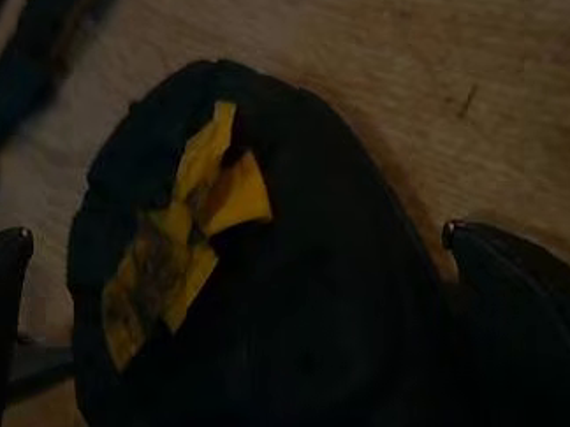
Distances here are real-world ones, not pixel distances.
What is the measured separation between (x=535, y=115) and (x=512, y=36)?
0.016 meters

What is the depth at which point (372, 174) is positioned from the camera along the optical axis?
118mm

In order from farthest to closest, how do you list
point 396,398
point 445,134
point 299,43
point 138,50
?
point 138,50 → point 299,43 → point 445,134 → point 396,398

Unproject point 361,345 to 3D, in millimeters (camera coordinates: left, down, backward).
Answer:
(-10, 18, -107)

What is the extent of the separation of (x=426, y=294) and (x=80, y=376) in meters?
0.079

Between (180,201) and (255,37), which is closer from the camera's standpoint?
(180,201)

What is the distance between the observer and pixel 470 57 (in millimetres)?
134

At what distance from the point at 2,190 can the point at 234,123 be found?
21.8cm

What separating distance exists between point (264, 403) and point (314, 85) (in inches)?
3.10

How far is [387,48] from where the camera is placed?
0.494ft

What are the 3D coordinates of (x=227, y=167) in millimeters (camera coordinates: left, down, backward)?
(10, -8, -120)

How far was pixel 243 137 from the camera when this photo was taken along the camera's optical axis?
119 mm

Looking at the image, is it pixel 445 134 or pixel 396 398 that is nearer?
pixel 396 398

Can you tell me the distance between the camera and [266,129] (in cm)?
11.9

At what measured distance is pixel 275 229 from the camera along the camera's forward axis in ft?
0.391

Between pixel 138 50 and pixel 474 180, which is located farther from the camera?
pixel 138 50

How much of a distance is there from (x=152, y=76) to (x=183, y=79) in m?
0.095

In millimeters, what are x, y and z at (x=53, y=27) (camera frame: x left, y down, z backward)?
(93, -75, -276)

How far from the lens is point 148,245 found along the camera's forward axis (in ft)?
0.423

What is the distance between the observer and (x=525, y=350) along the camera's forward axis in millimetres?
93

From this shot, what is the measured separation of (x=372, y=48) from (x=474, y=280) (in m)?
0.065

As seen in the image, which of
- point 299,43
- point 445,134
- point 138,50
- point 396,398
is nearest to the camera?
point 396,398

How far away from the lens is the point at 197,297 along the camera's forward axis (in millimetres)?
125
